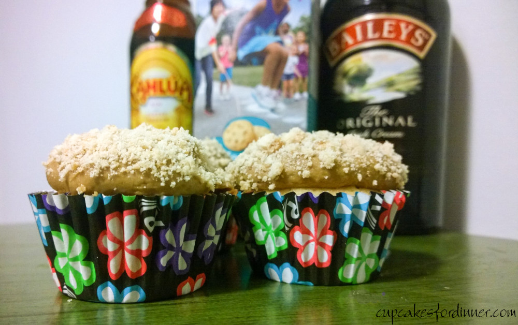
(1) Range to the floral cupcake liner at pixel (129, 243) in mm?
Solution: 184 millimeters.
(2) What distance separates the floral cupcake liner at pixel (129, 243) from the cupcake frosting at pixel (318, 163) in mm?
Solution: 74 millimeters.
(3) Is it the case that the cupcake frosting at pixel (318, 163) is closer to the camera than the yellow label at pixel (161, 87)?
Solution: Yes.
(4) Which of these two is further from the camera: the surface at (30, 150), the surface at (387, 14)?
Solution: The surface at (30, 150).
